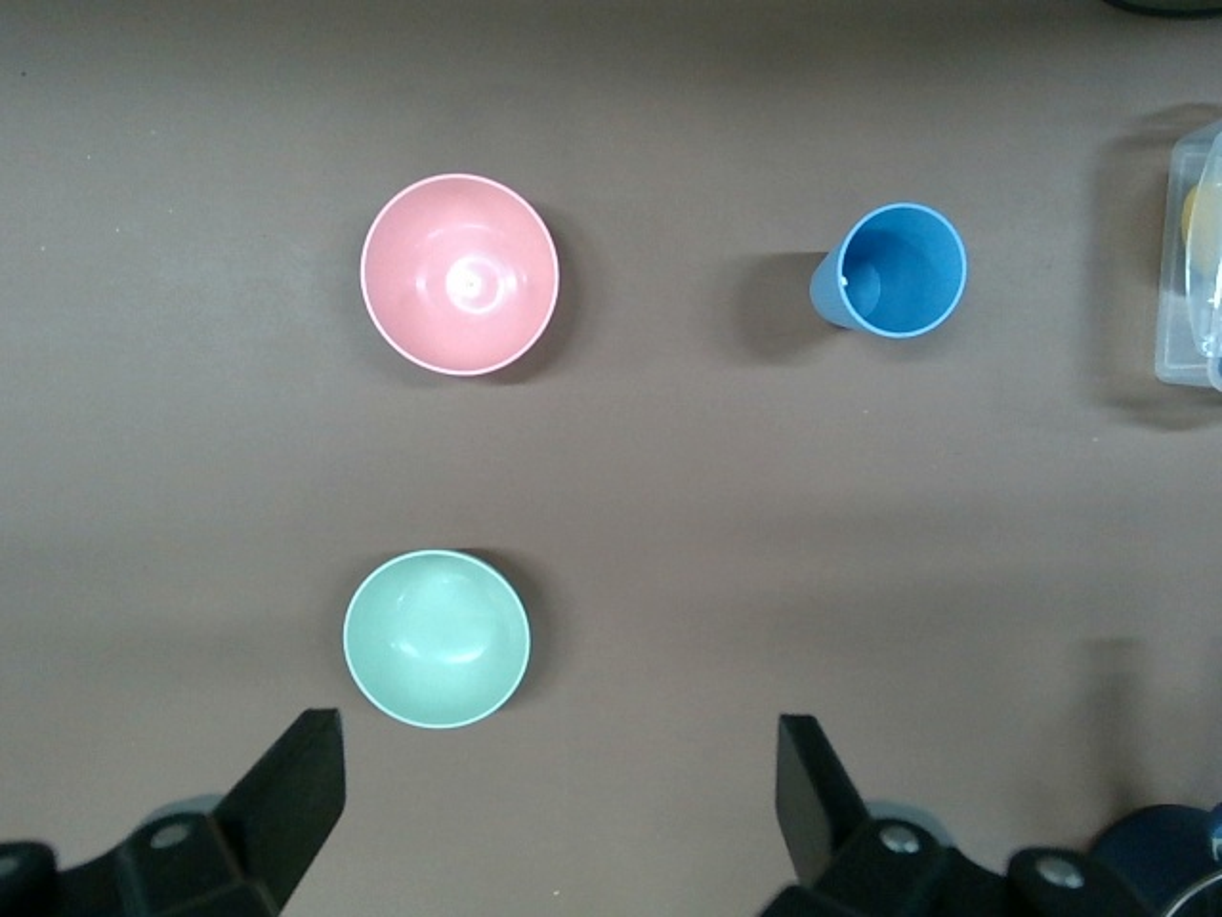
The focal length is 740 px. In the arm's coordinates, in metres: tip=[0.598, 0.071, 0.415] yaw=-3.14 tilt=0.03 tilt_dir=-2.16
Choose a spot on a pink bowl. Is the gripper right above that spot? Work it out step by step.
Pink bowl: at (461, 268)
Spot straight below the gripper: (588, 490)
Offset right in the image ≈ -0.091 m
Offset up in the image ≈ 0.168 m
Image right, in the arm's axes = (cos(yaw), sin(yaw)) = (cos(-3.14), sin(-3.14)) = (-1.000, -0.002)
Image up, in the arm's axes = (-sin(yaw), cos(yaw)) = (0.002, -1.000)
Move = offset right * image right + offset up * image up = -0.091 * (-1.000, -0.002) + 0.168 * (0.002, -1.000) = (0.091, -0.168) m
New position = tip + move = (0.598, 0.071) + (0.091, -0.168) = (0.689, -0.097) m
Length of the move = sqrt(0.091^2 + (-0.168)^2) = 0.191 m
Lined up (within 0.02 m)? 0.191 >= 0.02, so no
